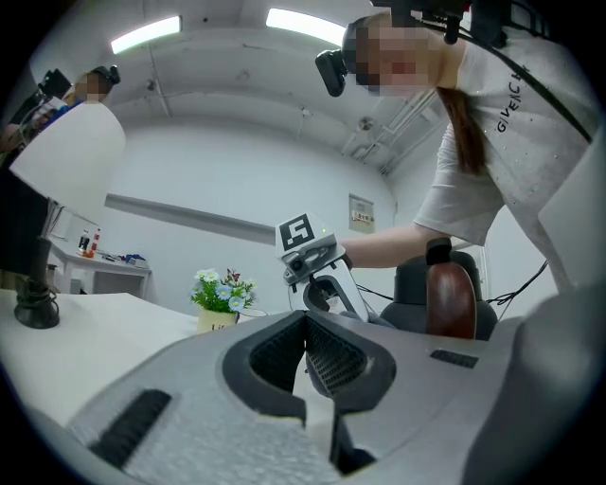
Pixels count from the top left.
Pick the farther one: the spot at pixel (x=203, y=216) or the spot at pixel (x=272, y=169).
spot at pixel (x=272, y=169)
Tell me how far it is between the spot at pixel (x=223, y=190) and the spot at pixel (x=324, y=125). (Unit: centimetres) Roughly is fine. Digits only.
182
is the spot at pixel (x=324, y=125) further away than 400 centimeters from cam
nope
